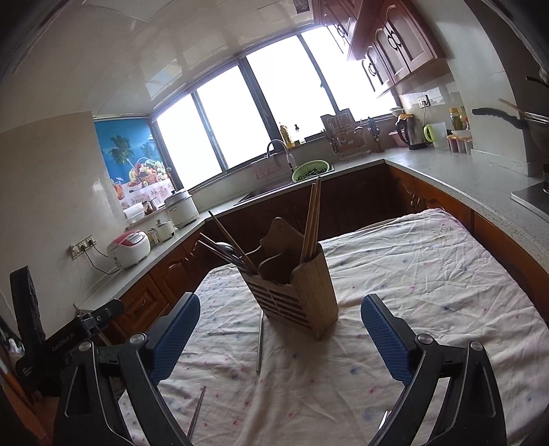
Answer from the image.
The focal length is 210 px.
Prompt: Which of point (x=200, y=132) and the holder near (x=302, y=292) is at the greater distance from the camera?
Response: point (x=200, y=132)

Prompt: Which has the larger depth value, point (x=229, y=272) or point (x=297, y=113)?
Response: point (x=297, y=113)

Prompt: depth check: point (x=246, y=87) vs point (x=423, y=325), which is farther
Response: point (x=246, y=87)

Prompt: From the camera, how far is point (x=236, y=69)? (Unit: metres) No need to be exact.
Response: 1.7 metres

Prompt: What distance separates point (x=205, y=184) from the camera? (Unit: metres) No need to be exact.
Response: 2.2 metres

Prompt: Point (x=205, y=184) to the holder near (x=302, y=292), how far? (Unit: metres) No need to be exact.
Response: 2.2 metres

